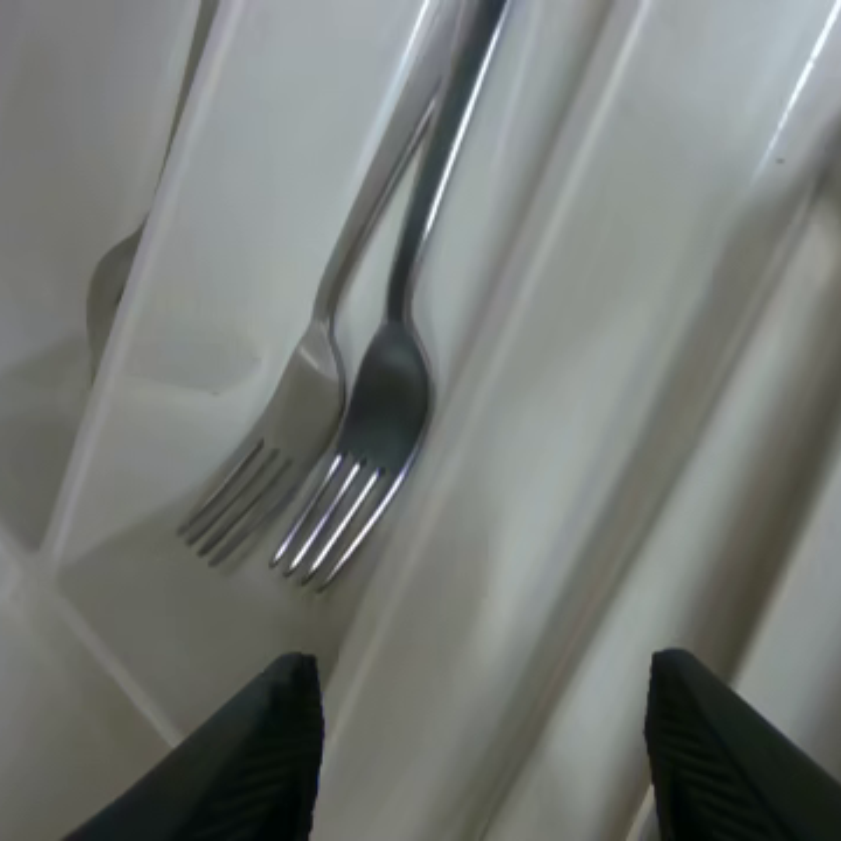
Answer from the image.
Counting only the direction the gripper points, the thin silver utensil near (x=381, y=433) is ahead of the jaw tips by 4.0 in.
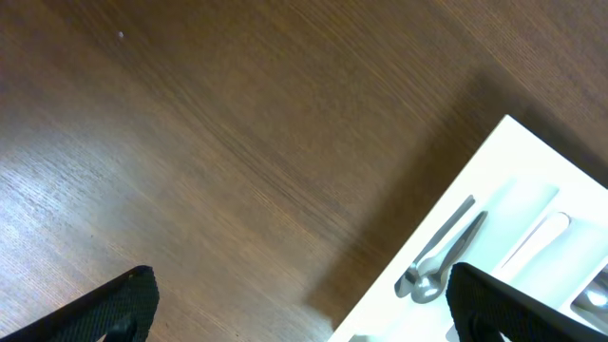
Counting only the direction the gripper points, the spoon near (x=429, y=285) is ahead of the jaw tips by 7.5 in.
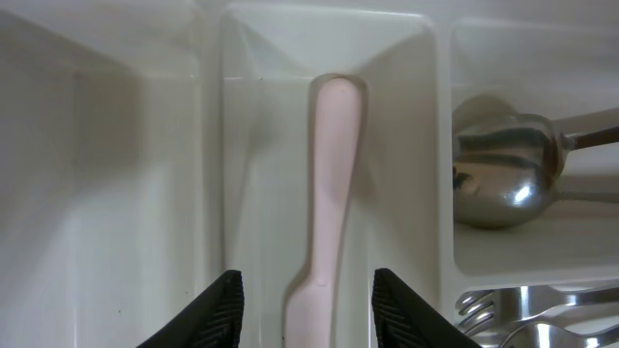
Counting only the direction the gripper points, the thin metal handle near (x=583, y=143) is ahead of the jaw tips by 3.4 in.
